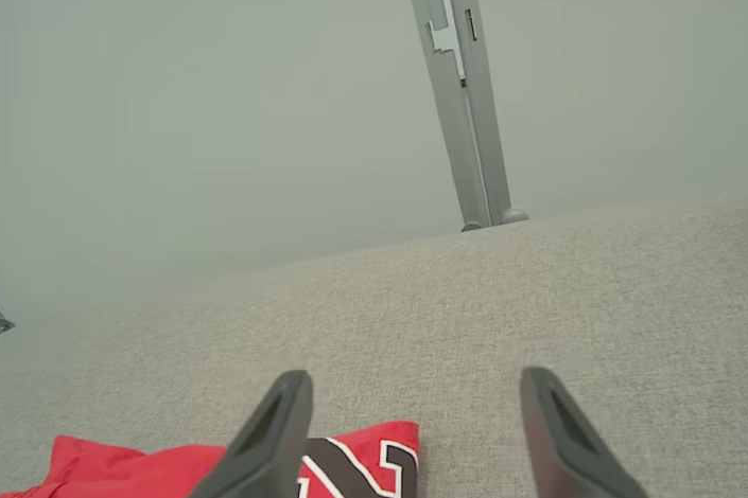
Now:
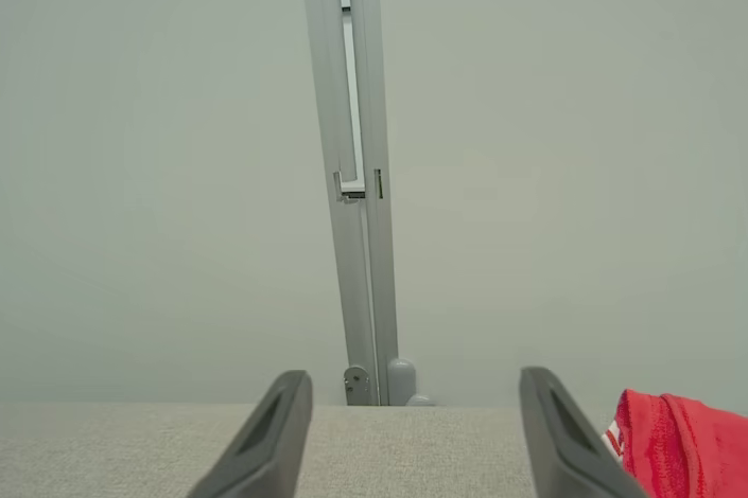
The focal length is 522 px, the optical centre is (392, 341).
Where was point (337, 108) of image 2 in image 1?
out of view
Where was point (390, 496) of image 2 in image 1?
[543, 261]
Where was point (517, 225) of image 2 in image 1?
[620, 27]
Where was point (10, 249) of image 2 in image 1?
[153, 168]
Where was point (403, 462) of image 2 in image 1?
[548, 240]
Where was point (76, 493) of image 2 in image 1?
[279, 308]
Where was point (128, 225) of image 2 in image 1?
[249, 120]
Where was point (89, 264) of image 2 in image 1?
[221, 166]
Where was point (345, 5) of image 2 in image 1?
out of view
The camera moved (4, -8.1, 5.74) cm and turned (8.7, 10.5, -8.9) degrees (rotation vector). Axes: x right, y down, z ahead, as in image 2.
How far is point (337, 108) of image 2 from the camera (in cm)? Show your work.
In image 1: out of view, so can't triangulate
Estimated depth ≈ 50.8 cm
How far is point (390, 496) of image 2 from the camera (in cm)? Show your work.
In image 1: (543, 261)
Lens distortion: small
Without the rotation = (543, 261) rotated by (-8.7, -10.5, 8.9) degrees = (447, 358)
Disparity in y = 358 - 496 = -138 px
Pixels from centre = 358 - 341 = 17 px
Depth = (focal length × move down - pixels from centre × move ahead) / disparity = (522 × (-8.1) - 17 × 5.74) / (-138) = (-4228.2 - 97.58) / (-138) = -4325.78 / (-138) = 31.3 cm
